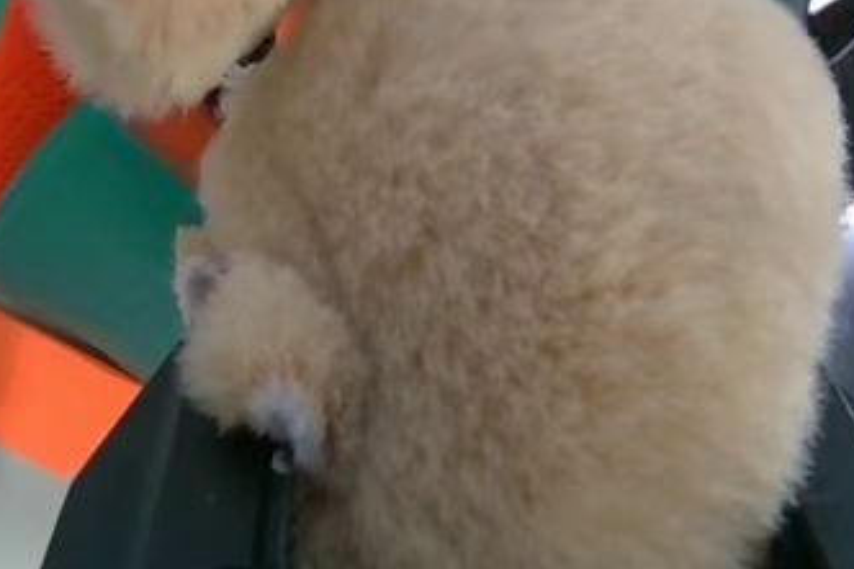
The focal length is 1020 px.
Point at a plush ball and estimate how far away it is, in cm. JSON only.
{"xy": [523, 410], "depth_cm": 6.1}
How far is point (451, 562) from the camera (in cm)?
6.2
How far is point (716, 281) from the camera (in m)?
0.063
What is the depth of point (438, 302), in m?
0.065
